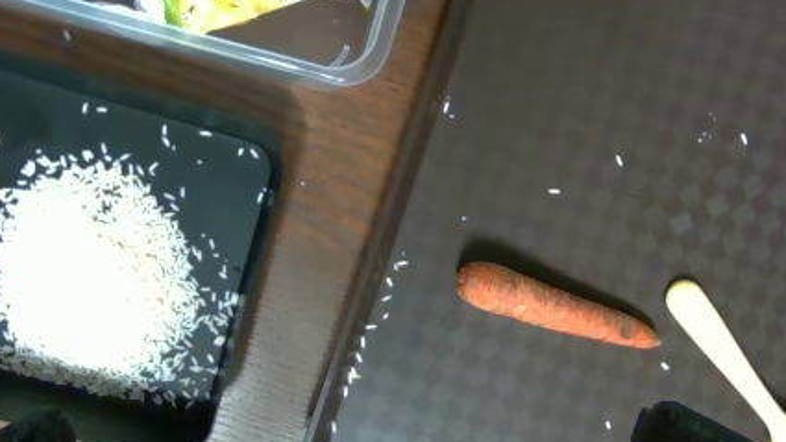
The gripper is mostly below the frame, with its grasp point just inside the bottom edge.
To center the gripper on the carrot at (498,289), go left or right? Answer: That's right.
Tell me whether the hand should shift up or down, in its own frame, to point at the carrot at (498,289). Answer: It's down.
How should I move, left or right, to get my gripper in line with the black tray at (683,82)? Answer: Hmm, right.
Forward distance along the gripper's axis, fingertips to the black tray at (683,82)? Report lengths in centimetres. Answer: About 28.6 centimetres, forward only.
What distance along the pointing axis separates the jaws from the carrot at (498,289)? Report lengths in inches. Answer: That'd be 8.4 inches.
